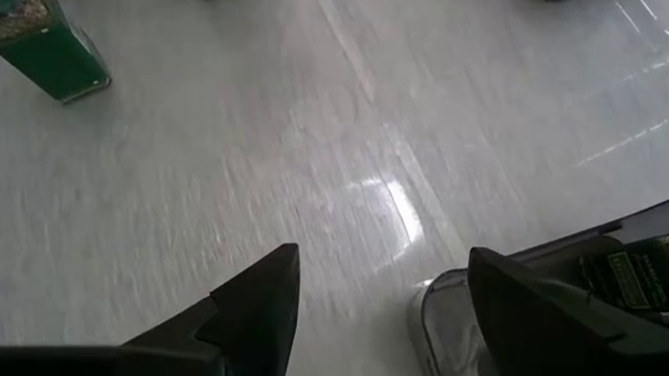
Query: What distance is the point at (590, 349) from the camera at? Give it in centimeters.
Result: about 5.9 cm
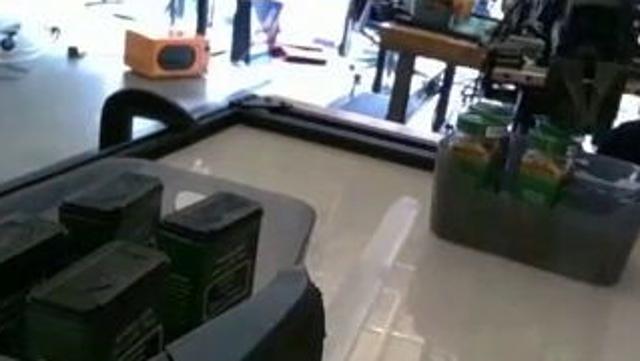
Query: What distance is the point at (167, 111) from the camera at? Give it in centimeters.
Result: about 68.6 cm
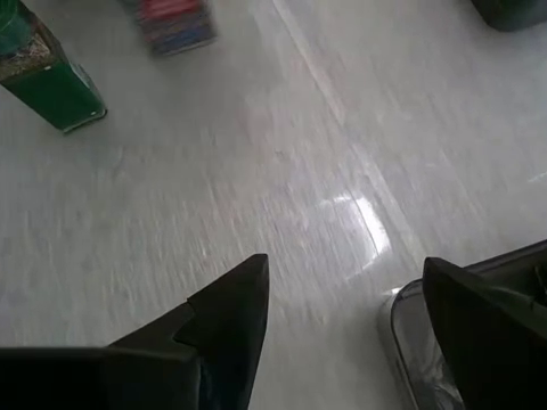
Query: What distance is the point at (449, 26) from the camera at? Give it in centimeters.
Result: about 35.7 cm
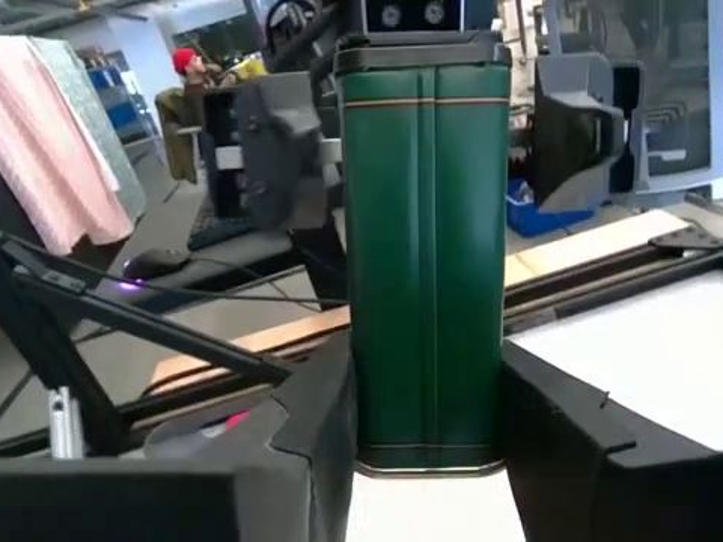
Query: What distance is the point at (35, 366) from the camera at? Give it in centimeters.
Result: about 48.5 cm
